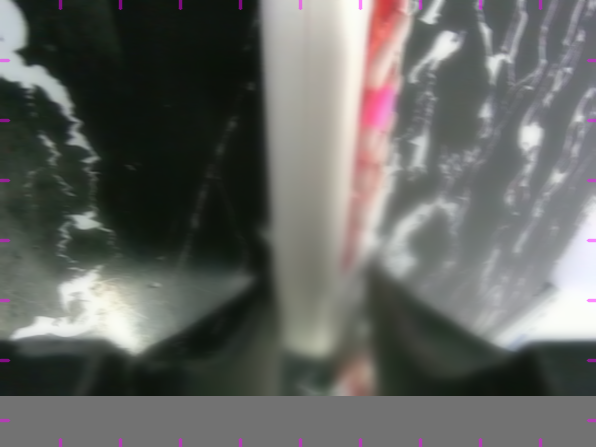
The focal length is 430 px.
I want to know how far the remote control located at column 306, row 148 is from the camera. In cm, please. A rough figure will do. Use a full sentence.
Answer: Relative to the camera, the remote control located at column 306, row 148 sits at a depth of 9 cm.
